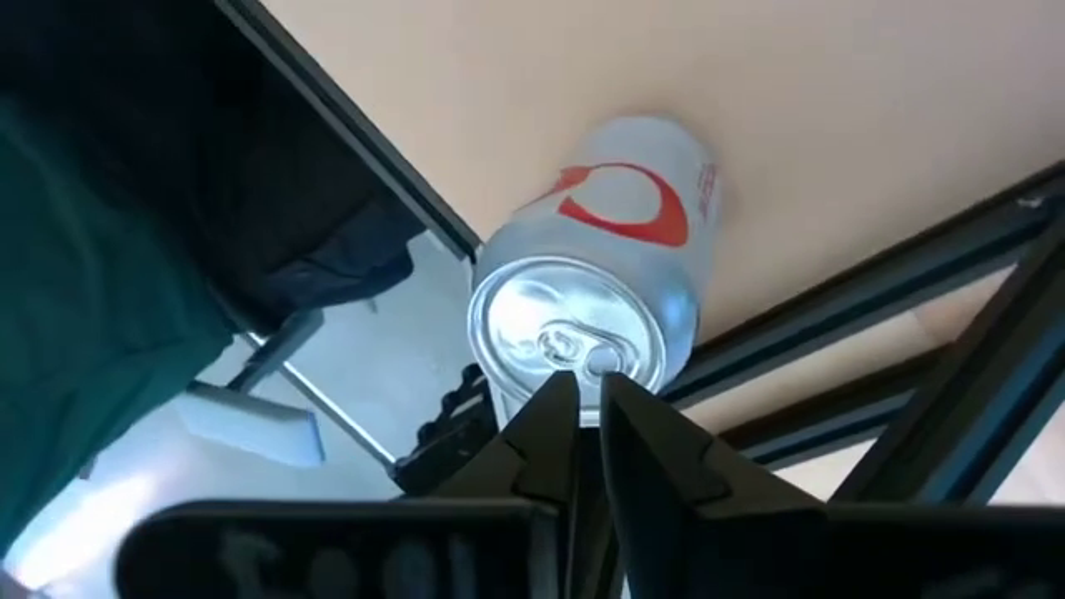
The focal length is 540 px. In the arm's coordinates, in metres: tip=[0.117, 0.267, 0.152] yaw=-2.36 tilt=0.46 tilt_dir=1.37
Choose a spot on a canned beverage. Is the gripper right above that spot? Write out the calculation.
Canned beverage: pixel (593, 265)
Spot straight below the gripper: (621, 336)
Offset right in the image ≈ -0.007 m
Offset up in the image ≈ 0.017 m
Image right, in the arm's axes = (cos(yaw), sin(yaw)) = (cos(-2.36), sin(-2.36)) = (-0.710, -0.704)
Image up, in the arm's axes = (-sin(yaw), cos(yaw)) = (0.704, -0.710)
Move = offset right * image right + offset up * image up = -0.007 * (-0.710, -0.704) + 0.017 * (0.704, -0.710) = (0.017, -0.007) m
Goal = tip + move = (0.117, 0.267) + (0.017, -0.007) = (0.134, 0.260) m
Length of the move = sqrt(0.017^2 + (-0.007)^2) = 0.018 m
Lined up (within 0.02 m)? 0.018 < 0.02, so yes
